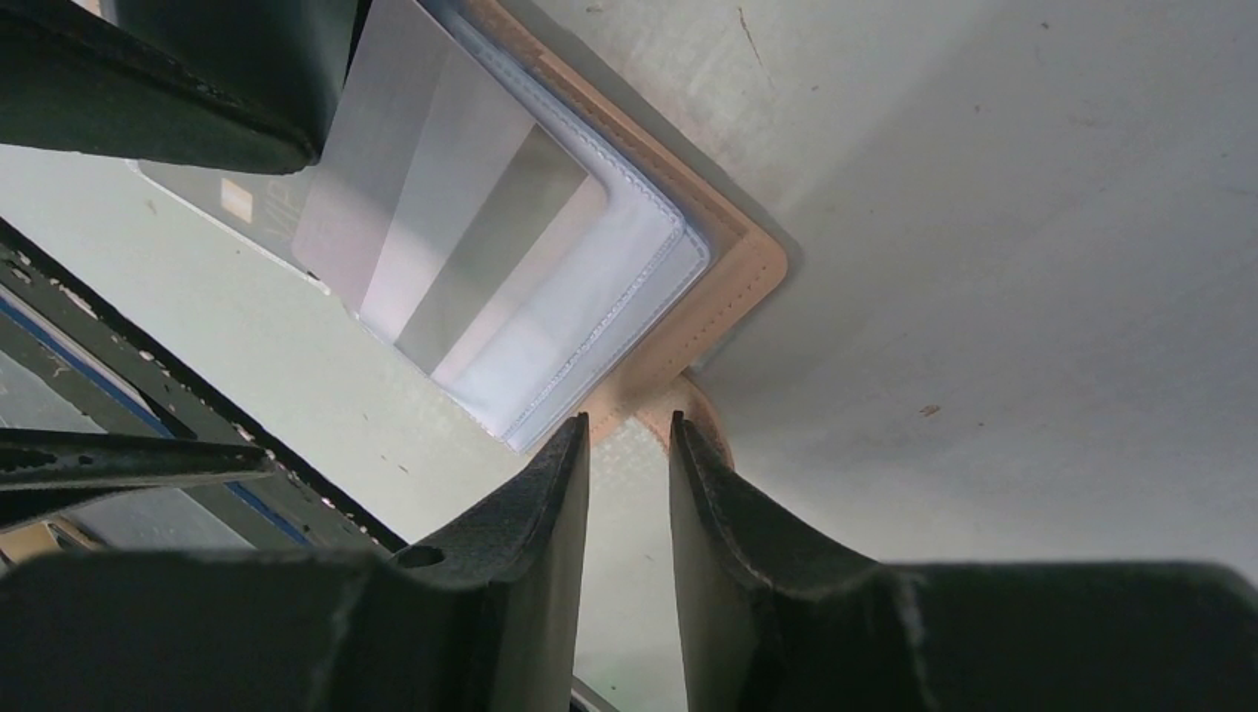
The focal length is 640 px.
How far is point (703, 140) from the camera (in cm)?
11.1
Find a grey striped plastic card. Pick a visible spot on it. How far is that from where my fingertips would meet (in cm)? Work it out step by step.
Where the fingertips would meet: at (627, 429), depth ≈ 14.9 cm
Grey striped plastic card: at (505, 251), depth ≈ 13.5 cm
Forward = object depth − fingertip depth = 13.5 − 14.9 = -1.4 cm
Right of the fingertips ≈ -2.6 cm
Down from the fingertips ≈ -3.9 cm
Straight-line distance = √(forward² + right² + down²) = √((-1.4)² + (-2.6)² + (-3.9)²) = 4.9 cm
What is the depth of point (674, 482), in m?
0.133
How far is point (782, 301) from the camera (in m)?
0.124
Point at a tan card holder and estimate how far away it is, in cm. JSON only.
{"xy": [745, 275], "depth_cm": 12.1}
